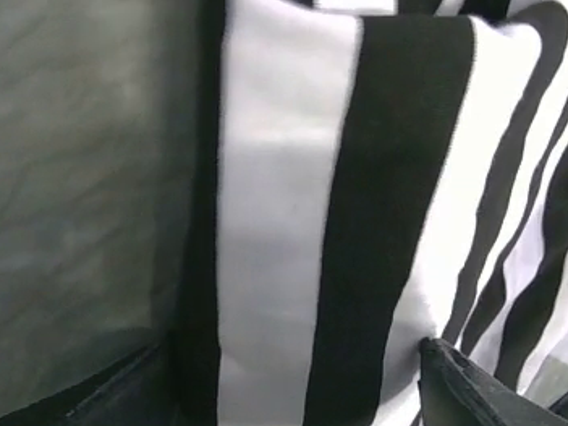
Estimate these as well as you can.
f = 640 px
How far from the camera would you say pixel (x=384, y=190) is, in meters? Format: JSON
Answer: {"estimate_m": 0.124}
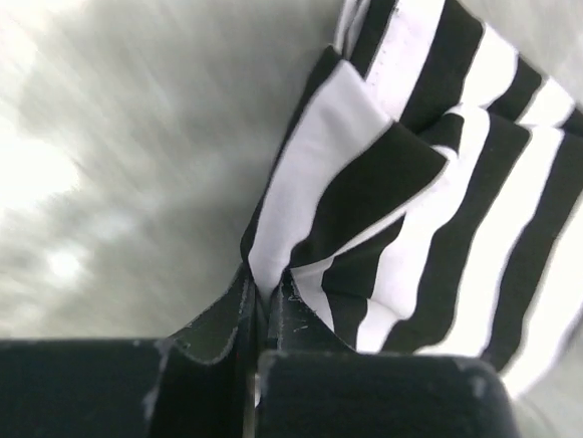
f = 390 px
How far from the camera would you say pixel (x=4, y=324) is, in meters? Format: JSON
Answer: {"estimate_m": 0.136}
